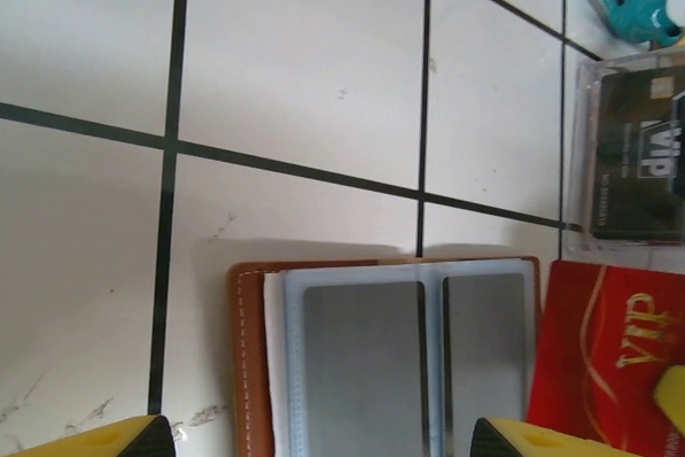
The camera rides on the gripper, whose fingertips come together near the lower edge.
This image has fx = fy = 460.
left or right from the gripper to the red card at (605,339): Right
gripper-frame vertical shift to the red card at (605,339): 3 cm down
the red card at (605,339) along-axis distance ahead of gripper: 8 cm
